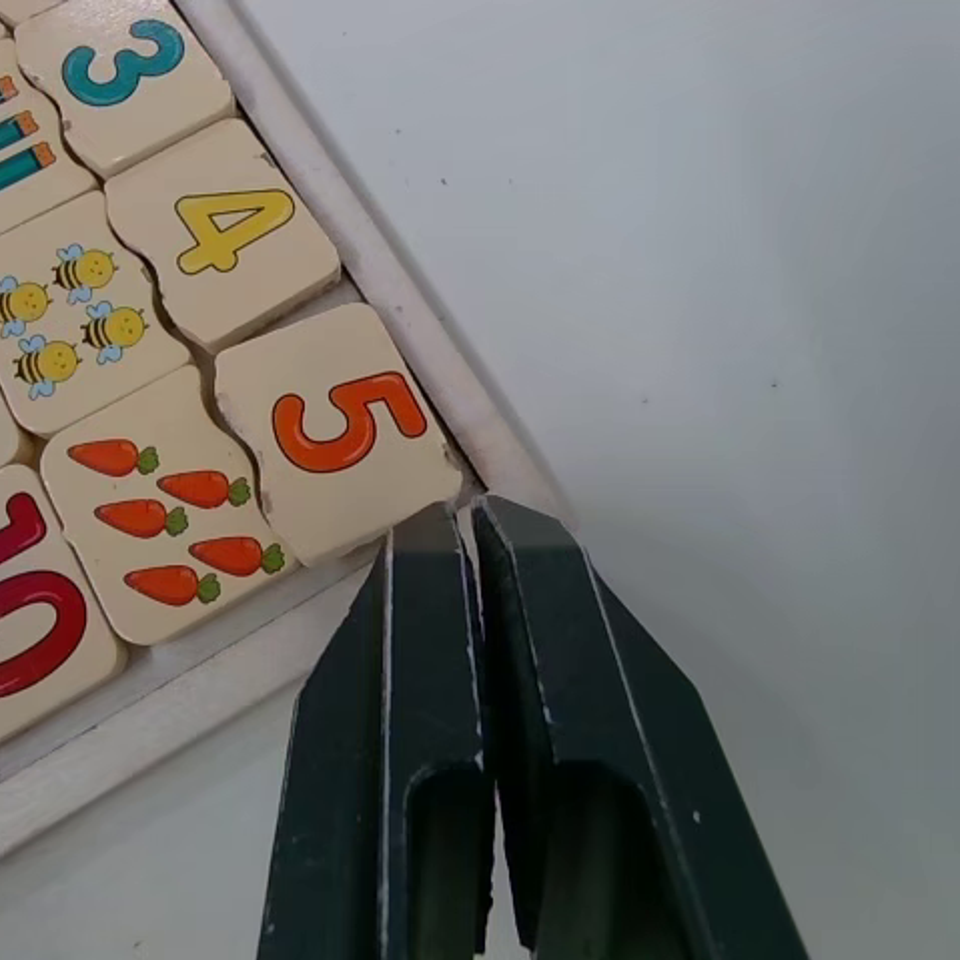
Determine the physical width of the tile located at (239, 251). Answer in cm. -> Looks like 2.5cm.
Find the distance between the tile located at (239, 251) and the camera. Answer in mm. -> Approximately 123mm.
